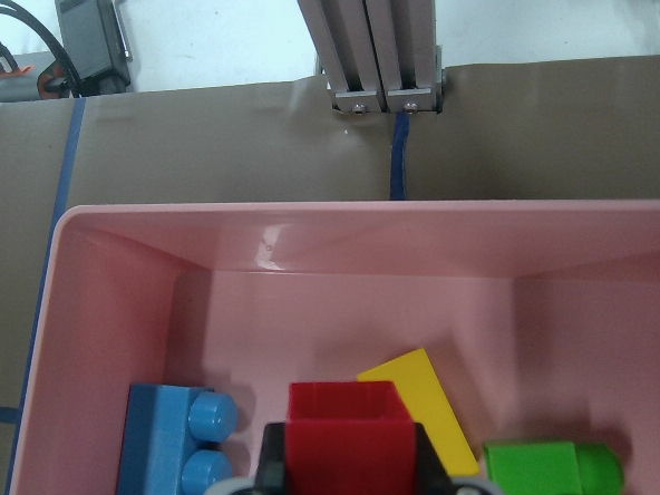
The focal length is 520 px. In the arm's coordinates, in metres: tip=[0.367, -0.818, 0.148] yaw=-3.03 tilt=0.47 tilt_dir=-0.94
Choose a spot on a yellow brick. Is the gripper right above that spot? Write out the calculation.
Yellow brick: pixel (413, 376)
Going straight down, the gripper lands at: (343, 454)
Offset right in the image: about 0.018 m
Offset up in the image: about 0.031 m
Image right, in the arm's axes = (cos(yaw), sin(yaw)) = (cos(-3.03), sin(-3.03)) = (-0.994, -0.111)
Image up, in the arm's axes = (-sin(yaw), cos(yaw)) = (0.111, -0.994)
Move = offset right * image right + offset up * image up = 0.018 * (-0.994, -0.111) + 0.031 * (0.111, -0.994) = (-0.014, -0.033) m
Target = tip + move = (0.367, -0.818) + (-0.014, -0.033) = (0.353, -0.851) m
Length of the move = sqrt((-0.014)^2 + (-0.033)^2) = 0.036 m
Lined up (within 0.02 m)? 0.036 >= 0.02, so no
